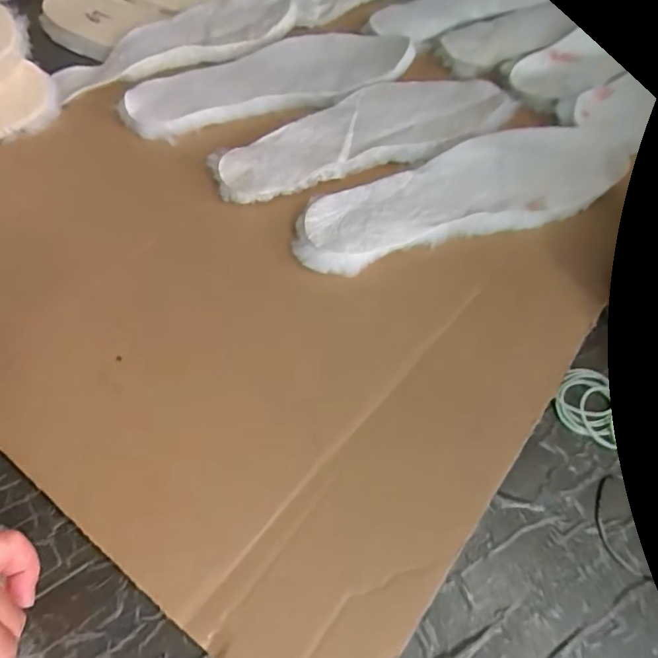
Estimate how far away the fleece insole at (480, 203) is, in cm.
42.2
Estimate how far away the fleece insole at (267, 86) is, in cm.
50.4
